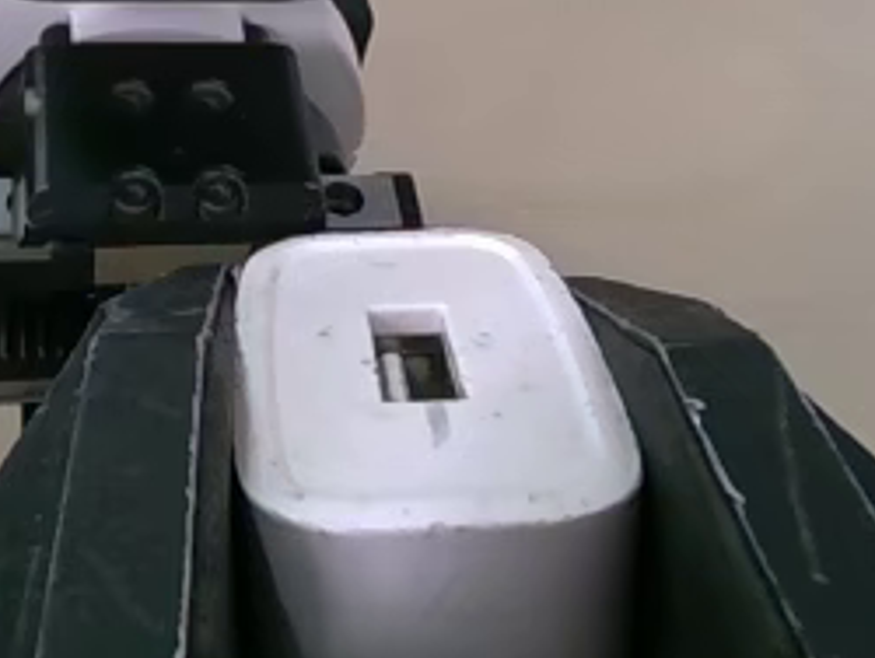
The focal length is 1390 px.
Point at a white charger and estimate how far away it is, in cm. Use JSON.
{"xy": [435, 544], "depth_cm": 6.8}
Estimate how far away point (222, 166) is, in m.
0.165
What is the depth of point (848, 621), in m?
0.061
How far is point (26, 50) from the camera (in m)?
0.179
